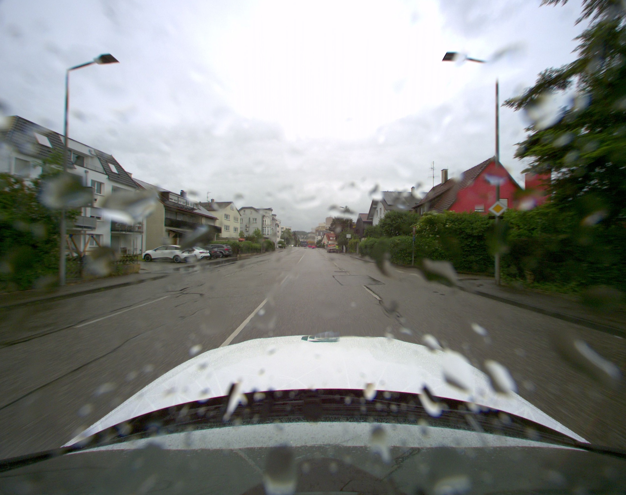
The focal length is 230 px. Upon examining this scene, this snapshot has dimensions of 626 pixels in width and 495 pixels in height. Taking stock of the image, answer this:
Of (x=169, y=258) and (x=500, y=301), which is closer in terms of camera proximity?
(x=500, y=301)

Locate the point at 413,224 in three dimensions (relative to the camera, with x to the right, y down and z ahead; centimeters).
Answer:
(821, -182, 2007)

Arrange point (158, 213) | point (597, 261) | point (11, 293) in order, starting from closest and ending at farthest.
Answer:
1. point (597, 261)
2. point (11, 293)
3. point (158, 213)

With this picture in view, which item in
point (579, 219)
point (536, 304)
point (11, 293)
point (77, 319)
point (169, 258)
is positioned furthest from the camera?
point (169, 258)

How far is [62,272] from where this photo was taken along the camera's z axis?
8.87 m

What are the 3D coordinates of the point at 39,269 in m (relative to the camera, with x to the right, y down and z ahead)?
(-9.94, 0.84, 8.38)

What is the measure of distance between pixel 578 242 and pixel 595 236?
1.38ft

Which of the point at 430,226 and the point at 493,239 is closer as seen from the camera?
the point at 493,239

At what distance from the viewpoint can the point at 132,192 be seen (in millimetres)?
29485

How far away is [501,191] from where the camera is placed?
853 inches

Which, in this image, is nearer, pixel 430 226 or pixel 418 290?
pixel 418 290

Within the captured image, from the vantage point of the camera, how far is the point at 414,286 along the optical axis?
8.73 m

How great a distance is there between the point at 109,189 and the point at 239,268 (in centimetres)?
2211

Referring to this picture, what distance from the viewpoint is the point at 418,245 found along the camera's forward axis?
61.2 feet

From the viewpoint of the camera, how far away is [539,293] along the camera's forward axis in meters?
6.96

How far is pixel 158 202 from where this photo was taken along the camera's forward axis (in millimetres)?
32482

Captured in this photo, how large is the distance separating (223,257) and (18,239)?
21066 mm

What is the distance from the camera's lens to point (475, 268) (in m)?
17.2

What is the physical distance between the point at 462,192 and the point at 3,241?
2743 centimetres

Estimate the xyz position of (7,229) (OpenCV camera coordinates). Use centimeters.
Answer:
(-980, -51, 740)

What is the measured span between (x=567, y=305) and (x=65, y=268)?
52.4 feet

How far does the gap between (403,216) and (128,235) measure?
3253cm

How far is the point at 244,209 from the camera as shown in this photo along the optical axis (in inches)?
2785
